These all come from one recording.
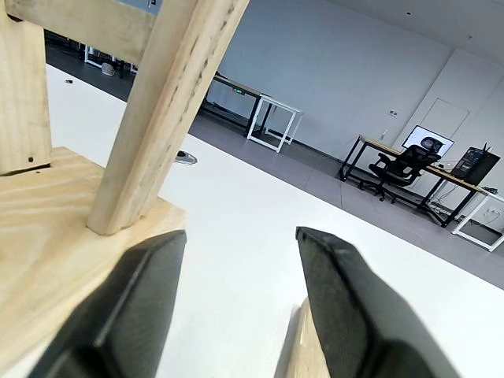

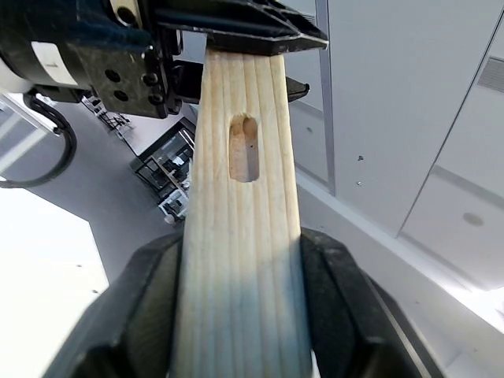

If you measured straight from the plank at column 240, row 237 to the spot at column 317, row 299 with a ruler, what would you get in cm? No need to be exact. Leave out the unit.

3

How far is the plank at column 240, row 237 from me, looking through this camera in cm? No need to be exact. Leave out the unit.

8

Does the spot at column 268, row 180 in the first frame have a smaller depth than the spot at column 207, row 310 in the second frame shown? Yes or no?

no

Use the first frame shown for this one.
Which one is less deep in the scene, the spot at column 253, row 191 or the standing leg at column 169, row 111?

standing leg at column 169, row 111

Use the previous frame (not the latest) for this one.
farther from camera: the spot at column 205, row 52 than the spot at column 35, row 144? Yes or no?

no

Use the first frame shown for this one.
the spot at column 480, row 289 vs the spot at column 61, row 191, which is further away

spot at column 480, row 289

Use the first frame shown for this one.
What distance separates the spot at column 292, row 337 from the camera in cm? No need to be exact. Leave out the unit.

18

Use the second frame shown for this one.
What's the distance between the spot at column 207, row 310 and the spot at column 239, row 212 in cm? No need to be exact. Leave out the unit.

3

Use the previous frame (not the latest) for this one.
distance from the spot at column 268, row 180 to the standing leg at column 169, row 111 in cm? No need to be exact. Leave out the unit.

33

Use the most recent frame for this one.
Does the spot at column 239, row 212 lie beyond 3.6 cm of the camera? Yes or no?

yes

